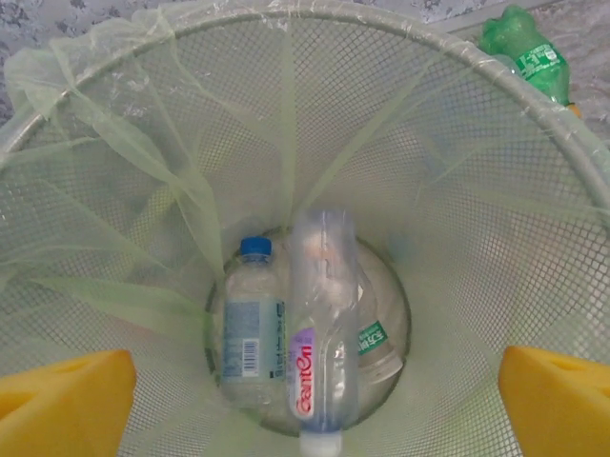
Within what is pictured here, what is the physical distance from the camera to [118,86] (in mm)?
167

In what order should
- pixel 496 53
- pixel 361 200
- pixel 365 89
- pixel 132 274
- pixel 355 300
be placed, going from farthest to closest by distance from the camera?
pixel 496 53 > pixel 355 300 > pixel 361 200 > pixel 132 274 > pixel 365 89

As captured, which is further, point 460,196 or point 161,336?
point 161,336

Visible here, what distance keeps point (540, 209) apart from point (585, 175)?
0.025m

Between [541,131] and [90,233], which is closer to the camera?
[541,131]

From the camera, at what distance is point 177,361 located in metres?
0.309

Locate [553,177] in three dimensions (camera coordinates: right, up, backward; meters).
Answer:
(0.099, 0.021, -0.150)

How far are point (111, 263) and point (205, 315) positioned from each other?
7.00 inches

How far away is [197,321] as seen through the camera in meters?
0.373

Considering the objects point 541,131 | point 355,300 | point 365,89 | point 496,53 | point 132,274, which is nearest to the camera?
point 541,131

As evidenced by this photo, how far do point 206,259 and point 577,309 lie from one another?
0.930 ft

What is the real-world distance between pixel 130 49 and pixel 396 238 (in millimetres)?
251

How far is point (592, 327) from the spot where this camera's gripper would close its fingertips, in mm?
116

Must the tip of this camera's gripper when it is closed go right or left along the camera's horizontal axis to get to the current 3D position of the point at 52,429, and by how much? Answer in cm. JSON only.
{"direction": "left", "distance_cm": 4.8}

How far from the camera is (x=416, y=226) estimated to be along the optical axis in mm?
285

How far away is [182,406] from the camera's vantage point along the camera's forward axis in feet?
0.922

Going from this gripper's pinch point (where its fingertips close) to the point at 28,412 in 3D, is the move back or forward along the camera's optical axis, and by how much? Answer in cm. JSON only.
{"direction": "back", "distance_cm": 3.1}

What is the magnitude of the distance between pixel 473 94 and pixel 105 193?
19.0 cm

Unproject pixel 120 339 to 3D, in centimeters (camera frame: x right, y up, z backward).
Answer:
(-12.0, -7.0, -23.6)

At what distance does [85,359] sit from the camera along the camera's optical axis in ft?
0.277

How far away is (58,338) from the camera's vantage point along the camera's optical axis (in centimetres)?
18.1

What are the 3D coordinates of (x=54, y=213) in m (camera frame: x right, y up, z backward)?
(-0.122, 0.007, -0.177)

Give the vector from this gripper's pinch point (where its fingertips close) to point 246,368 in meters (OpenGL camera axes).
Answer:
(-0.058, -0.090, -0.239)

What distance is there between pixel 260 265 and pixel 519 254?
250mm

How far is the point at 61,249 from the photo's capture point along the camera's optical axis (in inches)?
7.29

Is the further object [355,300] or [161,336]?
[355,300]

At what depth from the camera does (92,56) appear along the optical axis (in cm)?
15.6
